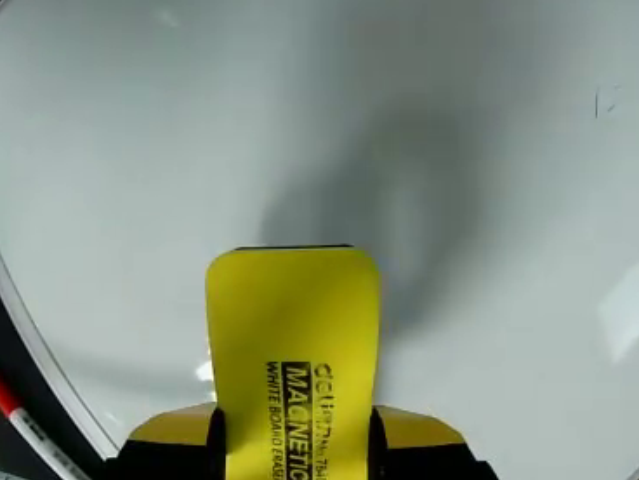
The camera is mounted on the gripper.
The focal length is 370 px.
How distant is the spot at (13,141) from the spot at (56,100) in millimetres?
~41 millimeters.
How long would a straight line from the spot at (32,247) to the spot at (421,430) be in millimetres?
~205 millimeters.
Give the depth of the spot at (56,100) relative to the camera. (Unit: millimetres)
~155 millimeters.
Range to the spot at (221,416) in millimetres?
~90 millimeters.
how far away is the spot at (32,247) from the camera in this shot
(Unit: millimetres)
~157 millimeters.
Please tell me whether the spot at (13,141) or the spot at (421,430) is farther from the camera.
The spot at (13,141).
